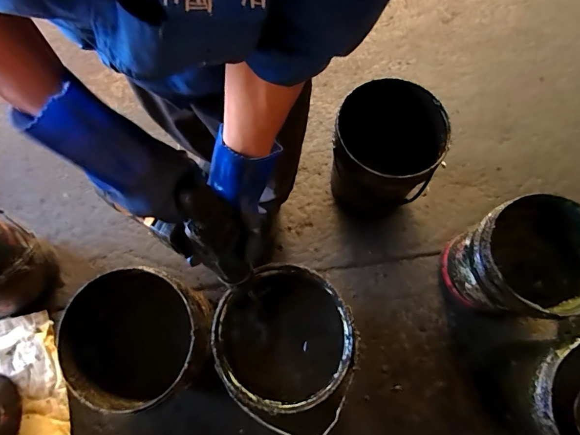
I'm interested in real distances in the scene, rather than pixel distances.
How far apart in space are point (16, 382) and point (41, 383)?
0.276 feet

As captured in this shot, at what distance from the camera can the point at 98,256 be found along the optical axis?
4.280ft

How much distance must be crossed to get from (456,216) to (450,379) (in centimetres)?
55.4

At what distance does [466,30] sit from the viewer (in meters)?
1.677

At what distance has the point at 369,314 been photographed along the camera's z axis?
48.01 inches

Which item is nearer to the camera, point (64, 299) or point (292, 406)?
point (292, 406)

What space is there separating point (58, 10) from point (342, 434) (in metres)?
1.227

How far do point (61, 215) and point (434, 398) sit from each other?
138.4 centimetres

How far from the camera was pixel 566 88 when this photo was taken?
4.950 ft

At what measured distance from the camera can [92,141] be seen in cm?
37.1

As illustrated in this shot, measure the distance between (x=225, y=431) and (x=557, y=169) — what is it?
1.501 m

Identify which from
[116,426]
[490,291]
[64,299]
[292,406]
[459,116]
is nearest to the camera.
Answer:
[292,406]

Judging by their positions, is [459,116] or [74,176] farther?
[459,116]

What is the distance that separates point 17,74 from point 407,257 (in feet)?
3.872

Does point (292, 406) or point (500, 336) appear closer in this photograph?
point (292, 406)

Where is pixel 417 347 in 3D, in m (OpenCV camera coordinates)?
(0.406, 0.413, 1.182)

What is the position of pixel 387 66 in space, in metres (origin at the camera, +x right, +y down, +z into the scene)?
(0.413, -0.638, 1.574)

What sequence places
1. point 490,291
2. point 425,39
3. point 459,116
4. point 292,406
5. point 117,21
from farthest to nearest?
point 425,39, point 459,116, point 490,291, point 292,406, point 117,21

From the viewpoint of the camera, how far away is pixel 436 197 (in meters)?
1.380

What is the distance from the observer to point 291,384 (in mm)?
918

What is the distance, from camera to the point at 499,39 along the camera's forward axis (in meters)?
1.628

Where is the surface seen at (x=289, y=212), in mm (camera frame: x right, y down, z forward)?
(-2, -18, 1337)

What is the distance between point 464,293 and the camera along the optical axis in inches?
43.73
